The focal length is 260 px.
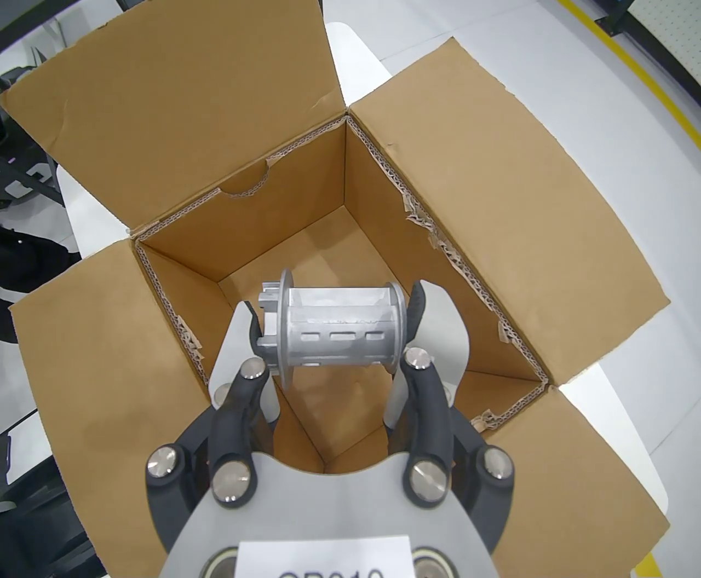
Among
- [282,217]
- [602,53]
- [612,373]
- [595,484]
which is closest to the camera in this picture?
[595,484]

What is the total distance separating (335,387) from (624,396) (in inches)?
48.74

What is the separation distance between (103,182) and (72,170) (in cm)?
2.0

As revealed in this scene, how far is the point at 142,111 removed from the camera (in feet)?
0.583

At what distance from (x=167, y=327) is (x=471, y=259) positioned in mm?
250

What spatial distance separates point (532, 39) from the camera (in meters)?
1.238

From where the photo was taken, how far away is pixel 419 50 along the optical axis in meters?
1.209

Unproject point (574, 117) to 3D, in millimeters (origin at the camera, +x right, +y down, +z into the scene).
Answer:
(1094, -825, 1148)

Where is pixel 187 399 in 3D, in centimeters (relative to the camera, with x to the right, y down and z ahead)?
(-11.7, 8.2, 19.5)

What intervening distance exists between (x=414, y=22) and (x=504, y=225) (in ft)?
5.565

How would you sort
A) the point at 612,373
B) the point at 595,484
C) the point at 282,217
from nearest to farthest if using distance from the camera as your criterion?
the point at 595,484, the point at 282,217, the point at 612,373

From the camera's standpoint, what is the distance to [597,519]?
16.5cm

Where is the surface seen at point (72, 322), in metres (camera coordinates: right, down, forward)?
(-0.221, 0.026, 0.203)

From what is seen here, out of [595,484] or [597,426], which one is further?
[597,426]

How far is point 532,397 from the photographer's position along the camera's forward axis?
0.686 feet

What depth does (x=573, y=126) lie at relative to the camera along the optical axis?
1.139 metres

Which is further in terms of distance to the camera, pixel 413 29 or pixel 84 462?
pixel 413 29

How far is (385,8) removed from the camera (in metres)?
1.262

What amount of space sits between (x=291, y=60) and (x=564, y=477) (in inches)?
14.98

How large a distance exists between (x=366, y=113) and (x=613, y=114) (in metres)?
1.751

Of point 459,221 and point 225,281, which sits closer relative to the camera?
point 459,221

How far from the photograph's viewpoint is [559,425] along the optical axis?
0.637ft

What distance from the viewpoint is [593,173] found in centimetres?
109.4
